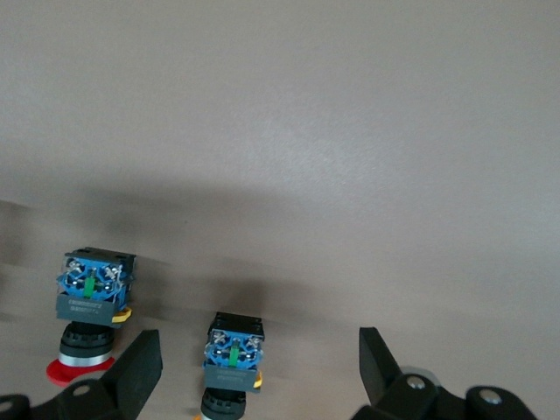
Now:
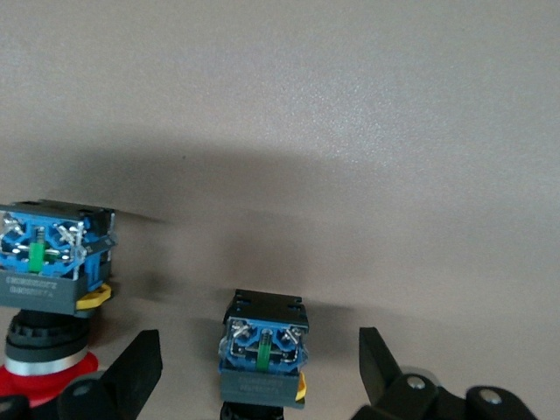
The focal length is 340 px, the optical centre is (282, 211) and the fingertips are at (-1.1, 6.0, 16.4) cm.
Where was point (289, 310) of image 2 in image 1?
[252, 326]
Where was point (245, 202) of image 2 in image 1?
[226, 252]
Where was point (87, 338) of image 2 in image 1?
[113, 344]
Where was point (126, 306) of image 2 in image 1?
[139, 322]
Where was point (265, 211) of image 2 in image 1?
[239, 258]
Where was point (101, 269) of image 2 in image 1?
[125, 295]
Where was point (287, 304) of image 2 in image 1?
[251, 322]
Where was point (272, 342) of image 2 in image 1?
[240, 347]
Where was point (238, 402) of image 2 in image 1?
[215, 388]
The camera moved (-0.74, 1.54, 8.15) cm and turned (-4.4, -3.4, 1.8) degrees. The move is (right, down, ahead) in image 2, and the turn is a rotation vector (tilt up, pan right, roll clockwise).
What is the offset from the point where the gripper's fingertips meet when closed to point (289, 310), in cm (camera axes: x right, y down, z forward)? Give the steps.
In image 1: (252, 326)
Lens distortion: small
Without the rotation = (252, 326) rotated by (4.4, 3.4, -1.8) degrees = (276, 298)
Parallax in x = 276 − 289 = -13 px
Pixels from centre = 276 − 282 = -6 px
Depth = (focal length × move right − pixels from centre × move ahead) / parallax = (340 × (-0.74) − (-6) × 8.15) / (-13) = (-251.6 − (-48.9)) / (-13) = -202.7 / (-13) = 15.6 cm
Right of the camera = (x − centre x) × depth / focal length = (289 − 282) × 15.6 / 340 = 0.3 cm
Down from the camera = (y − centre y) × depth / focal length = (310 − 211) × 15.6 / 340 = 4.5 cm
Offset = (right, down, depth) − fingertips = (0.3, 4.5, 15.6) − (-1.1, 6.0, 16.4) = (1.4, -1.5, -0.8) cm
Between the fingers? maybe
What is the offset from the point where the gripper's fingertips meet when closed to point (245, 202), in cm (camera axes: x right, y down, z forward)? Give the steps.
In image 1: (226, 252)
Lens distortion: small
Without the rotation = (226, 252) rotated by (4.4, 3.4, -1.8) degrees = (248, 227)
Parallax in y = 227 − 202 = 25 px
Pixels from centre = 227 − 211 = 16 px
Depth = (focal length × move down − pixels from centre × move ahead) / parallax = (340 × 1.54 − 16 × 8.15) / 25 = (523.6 − 130.4) / 25 = 393.2 / 25 = 15.7 cm
Right of the camera = (x − centre x) × depth / focal length = (245 − 282) × 15.7 / 340 = -1.7 cm
Down from the camera = (y − centre y) × depth / focal length = (202 − 211) × 15.7 / 340 = -0.4 cm
Offset = (right, down, depth) − fingertips = (-1.7, -0.4, 15.7) − (-1.1, 6.0, 16.4) = (-0.6, -6.4, -0.7) cm
Between the fingers? no
